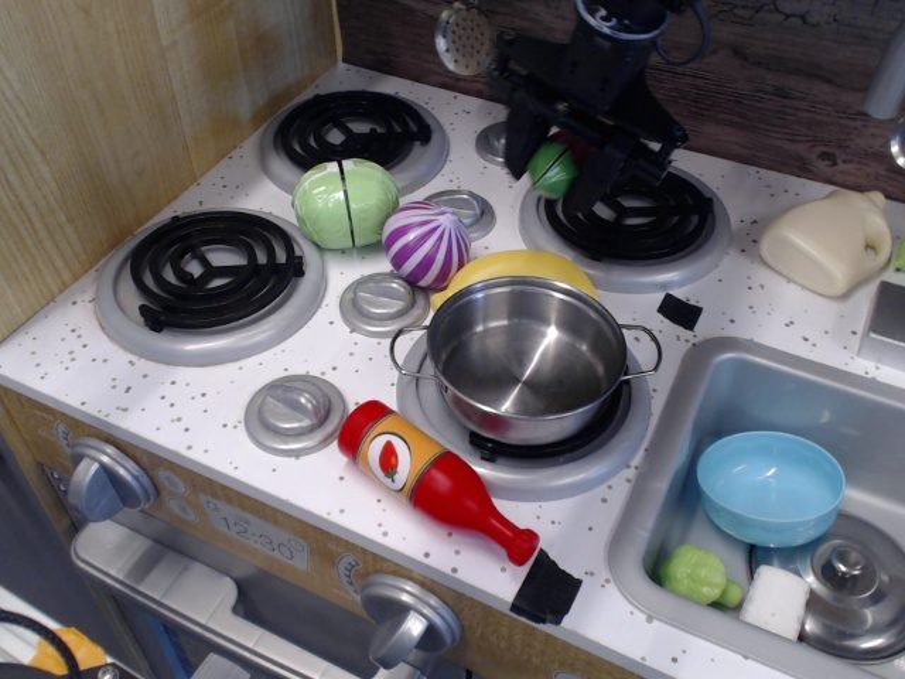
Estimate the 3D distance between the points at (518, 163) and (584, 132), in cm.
4.2
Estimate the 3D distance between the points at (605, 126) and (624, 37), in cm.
6.5
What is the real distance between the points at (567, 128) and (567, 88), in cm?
2.8
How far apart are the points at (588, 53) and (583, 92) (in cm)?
2.1
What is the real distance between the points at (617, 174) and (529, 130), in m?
0.05
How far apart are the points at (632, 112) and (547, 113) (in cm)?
4.4
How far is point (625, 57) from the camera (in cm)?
36.9
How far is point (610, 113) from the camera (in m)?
0.40
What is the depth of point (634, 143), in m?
0.41
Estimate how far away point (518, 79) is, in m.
0.42
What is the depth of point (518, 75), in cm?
42.6
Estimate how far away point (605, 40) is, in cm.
35.9
